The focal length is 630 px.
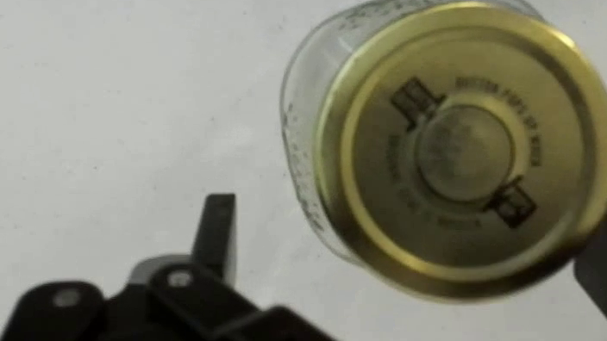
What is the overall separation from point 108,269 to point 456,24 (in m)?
0.271

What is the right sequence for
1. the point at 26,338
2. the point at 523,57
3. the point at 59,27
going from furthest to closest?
the point at 59,27 → the point at 523,57 → the point at 26,338

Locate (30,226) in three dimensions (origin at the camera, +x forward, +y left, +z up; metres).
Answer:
(0.336, 0.145, -0.030)

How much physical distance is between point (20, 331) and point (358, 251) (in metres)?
0.063

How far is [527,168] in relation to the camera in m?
0.123

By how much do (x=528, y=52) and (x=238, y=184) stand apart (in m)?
0.220

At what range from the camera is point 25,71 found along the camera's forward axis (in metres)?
0.319

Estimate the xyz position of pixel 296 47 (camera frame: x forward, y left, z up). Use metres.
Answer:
(0.305, 0.004, 0.060)

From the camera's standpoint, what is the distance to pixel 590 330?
0.325m

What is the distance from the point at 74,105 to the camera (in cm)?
32.0

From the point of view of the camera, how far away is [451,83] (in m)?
0.120

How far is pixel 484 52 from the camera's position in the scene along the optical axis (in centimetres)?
11.8

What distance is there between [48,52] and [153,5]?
0.060m

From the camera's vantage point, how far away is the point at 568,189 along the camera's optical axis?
0.124 meters

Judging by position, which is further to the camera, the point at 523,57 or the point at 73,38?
the point at 73,38

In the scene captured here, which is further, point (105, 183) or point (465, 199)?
point (105, 183)

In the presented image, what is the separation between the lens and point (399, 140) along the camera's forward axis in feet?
0.403

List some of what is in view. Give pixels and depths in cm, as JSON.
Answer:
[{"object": "gold lid", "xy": [468, 154], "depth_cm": 12.3}]
